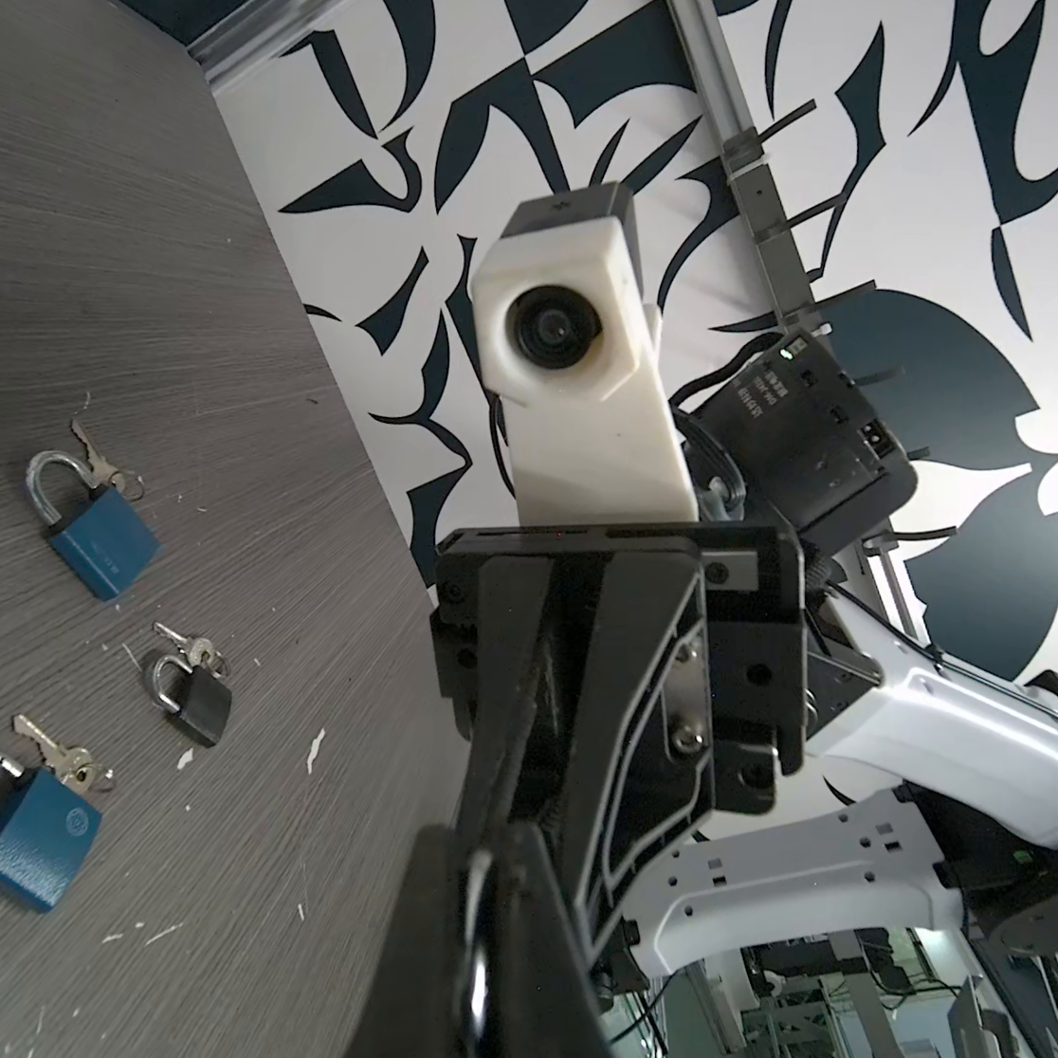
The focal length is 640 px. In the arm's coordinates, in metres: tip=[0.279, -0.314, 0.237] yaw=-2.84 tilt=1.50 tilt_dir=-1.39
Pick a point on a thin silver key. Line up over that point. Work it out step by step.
Thin silver key: at (471, 906)
Where the gripper would land: (435, 880)
Gap right in the picture ~ -0.012 m (measured in the arm's xy plane; from this camera angle, the point appears right of the landing spot)
Gap up in the picture ~ -0.011 m
Picture right, in the arm's axes = (cos(yaw), sin(yaw)) = (cos(-2.84), sin(-2.84)) = (-0.955, -0.297)
Picture up, in the arm's axes = (-sin(yaw), cos(yaw)) = (0.297, -0.955)
Move = gap right * picture right + gap up * picture up = -0.012 * (-0.955, -0.297) + (-0.011) * (0.297, -0.955) = (0.008, 0.014) m
Goal = tip + move = (0.279, -0.314) + (0.008, 0.014) = (0.287, -0.300) m
Length of the move = sqrt(0.008**2 + 0.014**2) = 0.016 m
Lined up already (within 0.02 m)? 0.016 < 0.02, so yes
